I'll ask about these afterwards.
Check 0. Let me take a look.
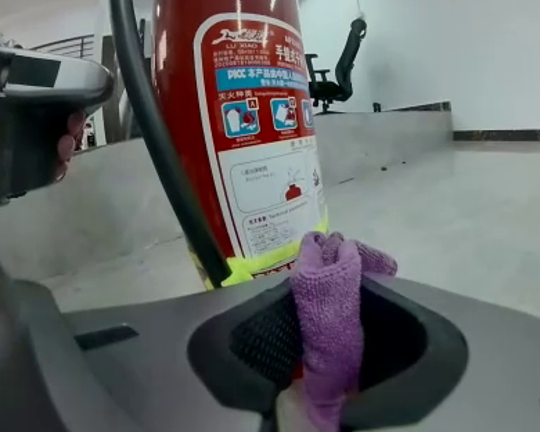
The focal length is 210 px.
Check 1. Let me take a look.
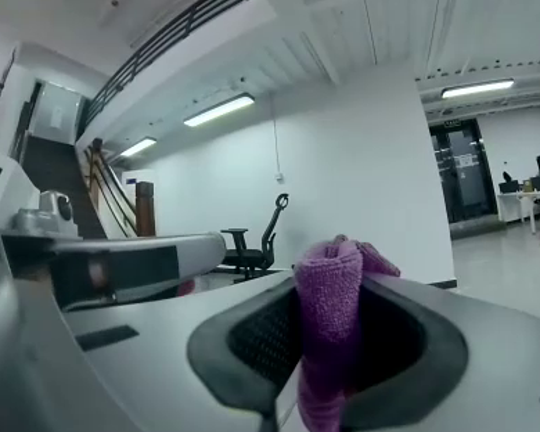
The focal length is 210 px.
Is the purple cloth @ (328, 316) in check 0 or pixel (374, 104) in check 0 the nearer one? The purple cloth @ (328, 316) in check 0.
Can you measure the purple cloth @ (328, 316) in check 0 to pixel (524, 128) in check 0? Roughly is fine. Around 1963 mm.
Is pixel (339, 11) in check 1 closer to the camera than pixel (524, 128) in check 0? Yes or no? No.
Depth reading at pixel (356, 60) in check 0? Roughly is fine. Around 1842 mm.
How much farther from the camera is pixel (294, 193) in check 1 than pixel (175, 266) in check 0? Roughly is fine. 2137 mm.
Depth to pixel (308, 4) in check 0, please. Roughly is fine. Around 2124 mm.
